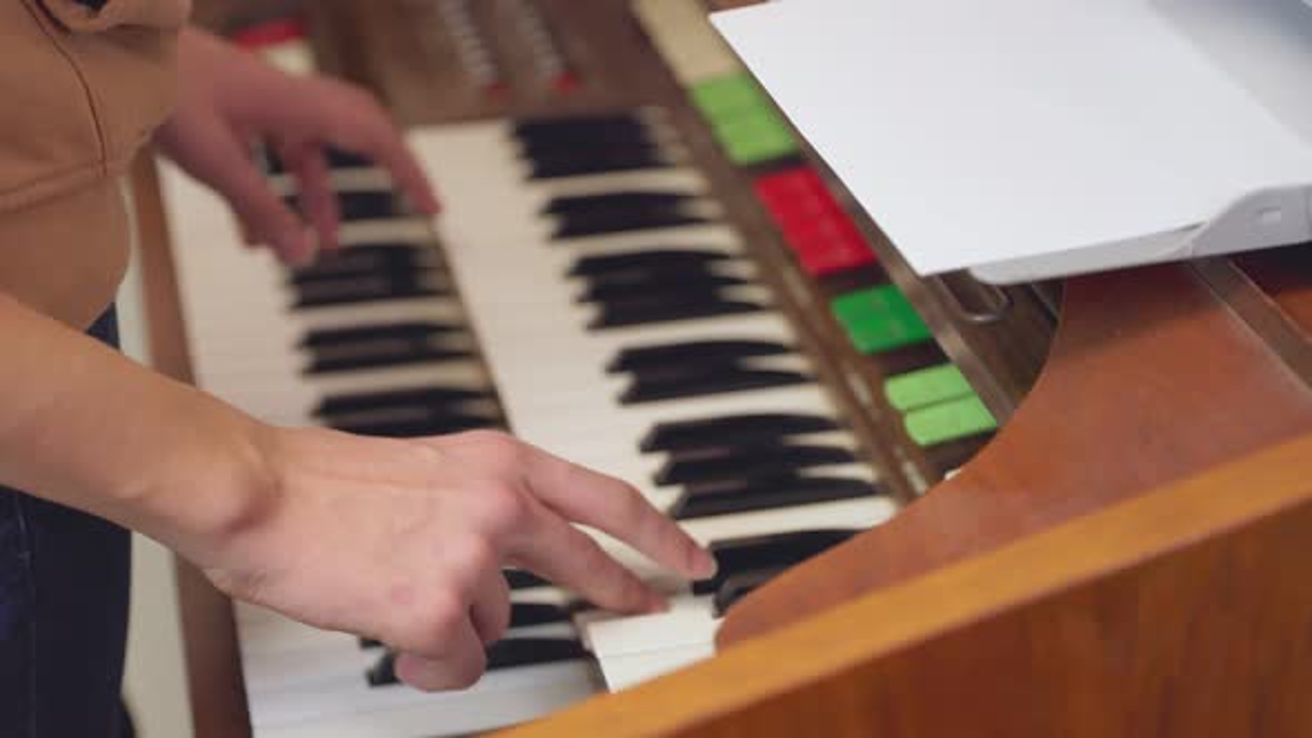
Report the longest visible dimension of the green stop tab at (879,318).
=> around 3.7 cm
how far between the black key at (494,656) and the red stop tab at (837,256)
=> Looks like 21.8 cm.
